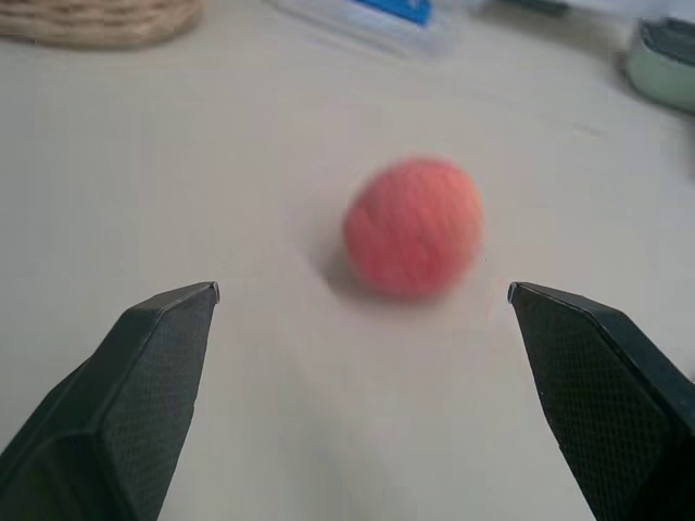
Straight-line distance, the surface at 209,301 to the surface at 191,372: eighteen millimetres.
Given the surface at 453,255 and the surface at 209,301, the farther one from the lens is the surface at 453,255.
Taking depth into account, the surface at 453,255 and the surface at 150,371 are one hundred thirty-two millimetres apart.
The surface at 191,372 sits eighty-five millimetres from the camera.
